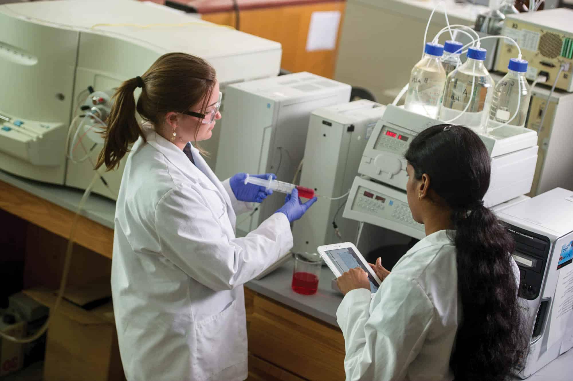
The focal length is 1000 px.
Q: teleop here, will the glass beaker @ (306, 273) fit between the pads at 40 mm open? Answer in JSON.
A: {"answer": false}
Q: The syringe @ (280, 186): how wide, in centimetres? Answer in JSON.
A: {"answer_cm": 2.9}
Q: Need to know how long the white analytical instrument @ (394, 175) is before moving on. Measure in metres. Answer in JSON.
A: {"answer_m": 0.498}
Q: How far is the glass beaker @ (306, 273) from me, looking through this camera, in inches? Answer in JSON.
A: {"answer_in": 107.8}
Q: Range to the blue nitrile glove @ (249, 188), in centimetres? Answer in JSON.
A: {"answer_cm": 274.7}
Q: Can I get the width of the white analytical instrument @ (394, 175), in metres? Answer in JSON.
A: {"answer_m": 0.324}
